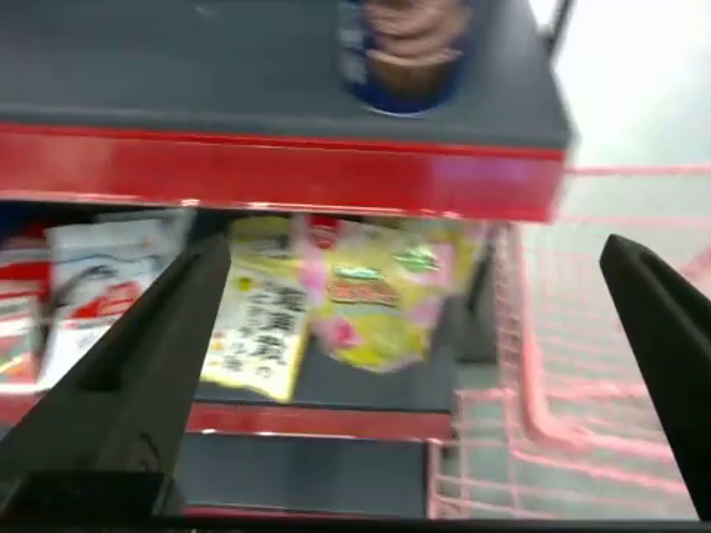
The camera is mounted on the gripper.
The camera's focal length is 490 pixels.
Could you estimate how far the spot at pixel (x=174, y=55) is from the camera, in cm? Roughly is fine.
29 cm.
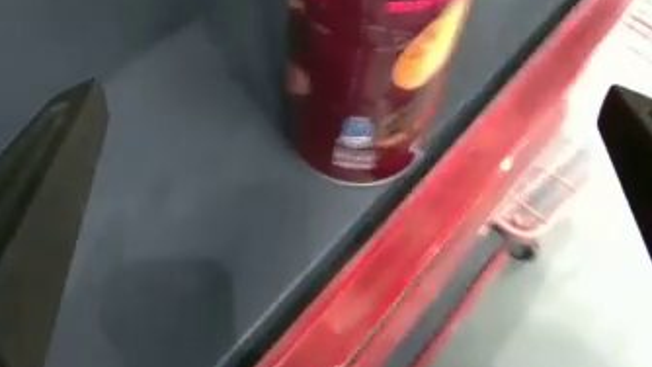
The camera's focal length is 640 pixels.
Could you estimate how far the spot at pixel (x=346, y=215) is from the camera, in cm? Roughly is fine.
27 cm.
